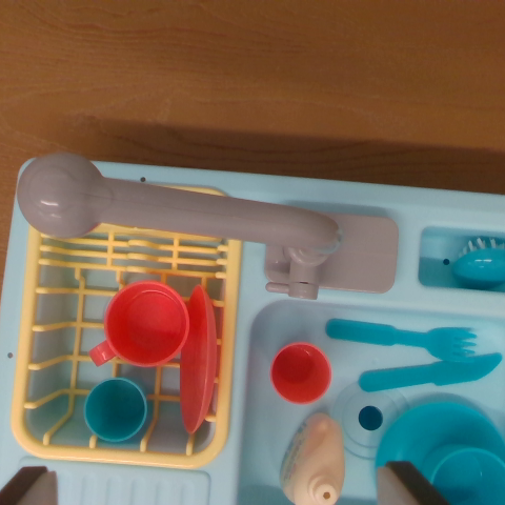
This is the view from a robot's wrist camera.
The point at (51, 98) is 0.0 in above the work surface.
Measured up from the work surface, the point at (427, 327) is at 1.6 in.
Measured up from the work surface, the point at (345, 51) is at 0.0 in.
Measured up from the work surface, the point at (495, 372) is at 1.5 in.
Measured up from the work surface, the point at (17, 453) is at 4.1 in.
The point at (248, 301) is 4.1 in above the work surface.
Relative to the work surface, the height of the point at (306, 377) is 1.6 in.
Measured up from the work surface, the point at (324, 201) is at 4.1 in.
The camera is 20.8 in above the work surface.
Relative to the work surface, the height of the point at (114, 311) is 3.3 in.
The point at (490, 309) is 4.0 in above the work surface.
